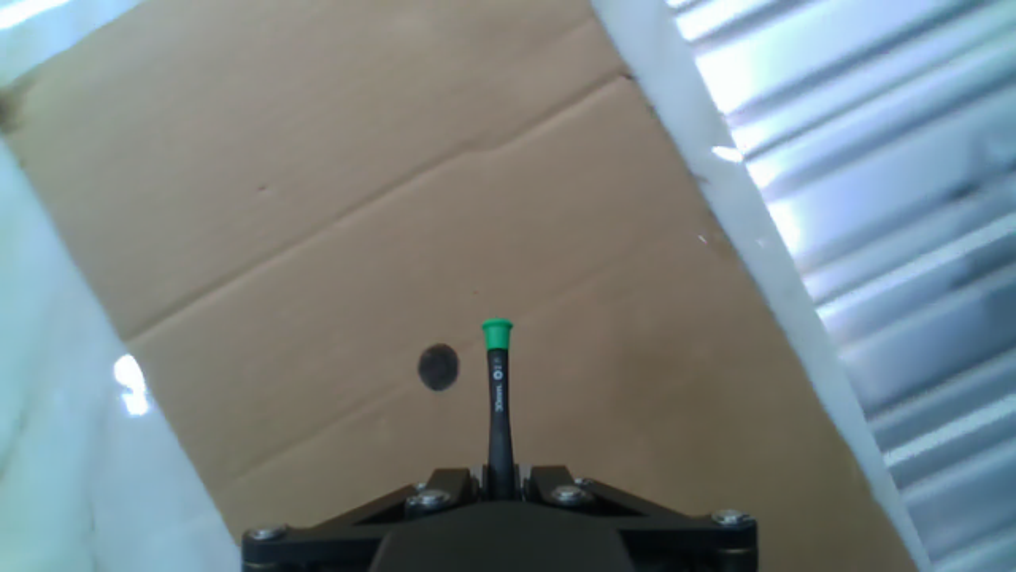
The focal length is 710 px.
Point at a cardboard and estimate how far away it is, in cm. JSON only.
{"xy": [343, 177], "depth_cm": 35.8}
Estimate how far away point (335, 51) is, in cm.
35.6
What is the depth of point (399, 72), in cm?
35.5
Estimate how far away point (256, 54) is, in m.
0.357
